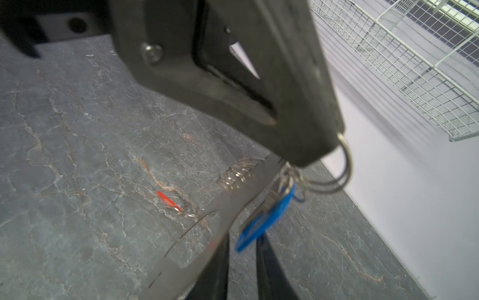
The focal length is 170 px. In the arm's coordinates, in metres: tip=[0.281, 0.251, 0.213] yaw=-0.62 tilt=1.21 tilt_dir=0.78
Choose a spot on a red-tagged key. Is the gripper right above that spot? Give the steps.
Red-tagged key: pixel (167, 200)
Where the gripper would land: (179, 273)
Gap right in the image ≈ -0.041 m
Gap up in the image ≈ 0.091 m
Image right, in the arm's axes = (cos(yaw), sin(yaw)) = (cos(-0.62), sin(-0.62)) = (0.814, -0.581)
Image up, in the arm's axes = (-sin(yaw), cos(yaw)) = (0.581, 0.814)
Move = gap right × image right + gap up × image up = -0.041 × (0.814, -0.581) + 0.091 × (0.581, 0.814) = (0.019, 0.098) m
New position = tip + move = (0.281, 0.251) + (0.019, 0.098) = (0.300, 0.349) m
Distance to move = √(0.019² + 0.098²) = 0.100 m
Lined up (within 0.02 m)? 0.100 ≥ 0.02, so no
